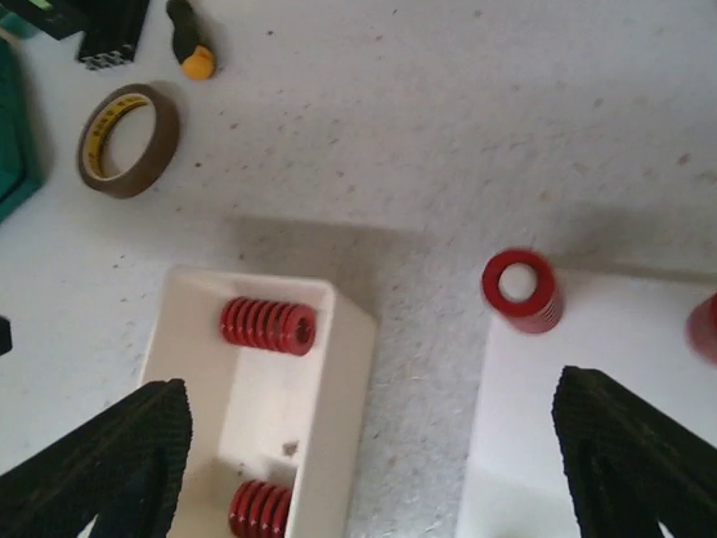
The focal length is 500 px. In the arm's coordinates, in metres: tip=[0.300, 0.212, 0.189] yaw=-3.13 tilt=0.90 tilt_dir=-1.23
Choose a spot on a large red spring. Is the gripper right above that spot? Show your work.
Large red spring: at (277, 326)
Where the gripper would land: (503, 410)
Offset right in the image ≈ -0.119 m
Offset up in the image ≈ 0.046 m
Image right, in the arm's axes = (cos(yaw), sin(yaw)) = (cos(-3.13), sin(-3.13)) = (-1.000, -0.012)
Image up, in the arm's axes = (-sin(yaw), cos(yaw)) = (0.012, -1.000)
Move = offset right · image right + offset up · image up = -0.119 · (-1.000, -0.012) + 0.046 · (0.012, -1.000) = (0.120, -0.045) m
Target = tip + move = (0.300, 0.212) + (0.120, -0.045) = (0.420, 0.167) m
Length of the move = √(0.120² + (-0.045)²) = 0.128 m
Lined up (within 0.02 m)? 0.128 ≥ 0.02, so no
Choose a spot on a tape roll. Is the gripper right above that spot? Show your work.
Tape roll: at (134, 180)
Where the gripper would land: (503, 410)
Offset right in the image ≈ -0.270 m
Offset up in the image ≈ 0.174 m
Image right, in the arm's axes = (cos(yaw), sin(yaw)) = (cos(-3.13), sin(-3.13)) = (-1.000, -0.012)
Image up, in the arm's axes = (-sin(yaw), cos(yaw)) = (0.012, -1.000)
Move = offset right · image right + offset up · image up = -0.270 · (-1.000, -0.012) + 0.174 · (0.012, -1.000) = (0.272, -0.171) m
Target = tip + move = (0.300, 0.212) + (0.272, -0.171) = (0.572, 0.041) m
Length of the move = √(0.272² + (-0.171)²) = 0.321 m
Lined up (within 0.02 m)? 0.321 ≥ 0.02, so no
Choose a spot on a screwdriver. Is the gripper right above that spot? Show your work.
Screwdriver: at (197, 61)
Where the gripper would land: (503, 410)
Offset right in the image ≈ -0.207 m
Offset up in the image ≈ 0.261 m
Image right, in the arm's axes = (cos(yaw), sin(yaw)) = (cos(-3.13), sin(-3.13)) = (-1.000, -0.012)
Image up, in the arm's axes = (-sin(yaw), cos(yaw)) = (0.012, -1.000)
Move = offset right · image right + offset up · image up = -0.207 · (-1.000, -0.012) + 0.261 · (0.012, -1.000) = (0.210, -0.259) m
Target = tip + move = (0.300, 0.212) + (0.210, -0.259) = (0.510, -0.047) m
Length of the move = √(0.210² + (-0.259)²) = 0.333 m
Lined up (within 0.02 m)? 0.333 ≥ 0.02, so no
